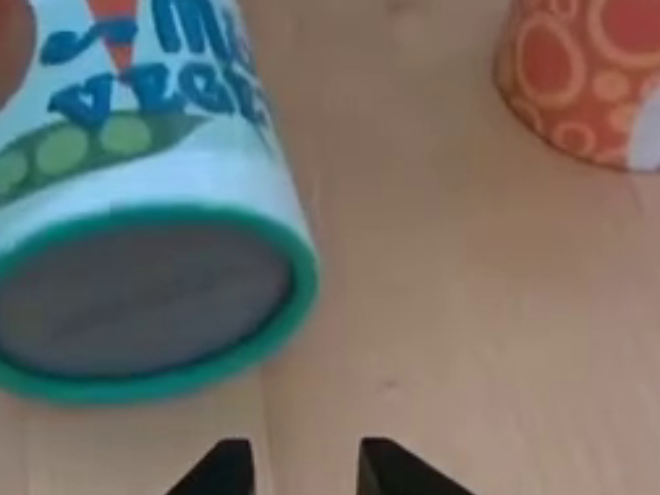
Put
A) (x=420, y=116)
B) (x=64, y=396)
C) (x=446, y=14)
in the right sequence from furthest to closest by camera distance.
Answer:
(x=446, y=14) → (x=420, y=116) → (x=64, y=396)

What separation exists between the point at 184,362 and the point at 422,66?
112 millimetres

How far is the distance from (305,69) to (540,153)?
0.062m

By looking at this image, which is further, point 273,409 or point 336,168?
point 336,168

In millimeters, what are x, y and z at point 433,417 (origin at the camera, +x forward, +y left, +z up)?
(171, -20, -34)

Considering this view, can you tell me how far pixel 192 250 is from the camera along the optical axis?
0.132m

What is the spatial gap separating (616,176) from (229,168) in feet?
0.390

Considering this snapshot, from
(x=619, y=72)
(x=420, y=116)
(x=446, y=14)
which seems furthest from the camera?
(x=446, y=14)

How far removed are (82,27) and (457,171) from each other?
0.103 meters

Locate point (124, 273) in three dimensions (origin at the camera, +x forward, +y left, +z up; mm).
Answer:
(132, 33, -4)

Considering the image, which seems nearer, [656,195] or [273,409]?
[273,409]

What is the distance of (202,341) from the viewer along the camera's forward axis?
0.153 m

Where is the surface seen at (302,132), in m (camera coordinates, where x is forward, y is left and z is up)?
(0.212, 0.008, 0.028)

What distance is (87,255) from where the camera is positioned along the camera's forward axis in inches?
4.99

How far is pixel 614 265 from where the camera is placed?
0.199 m

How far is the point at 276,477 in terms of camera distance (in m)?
0.159

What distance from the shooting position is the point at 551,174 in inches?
8.39

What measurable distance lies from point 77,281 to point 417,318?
8.0 cm

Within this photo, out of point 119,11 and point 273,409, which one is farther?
point 273,409

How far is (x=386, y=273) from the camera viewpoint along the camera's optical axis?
0.190 metres

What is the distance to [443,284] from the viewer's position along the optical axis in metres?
0.191

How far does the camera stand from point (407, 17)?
24.1 cm

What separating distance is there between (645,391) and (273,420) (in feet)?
0.253
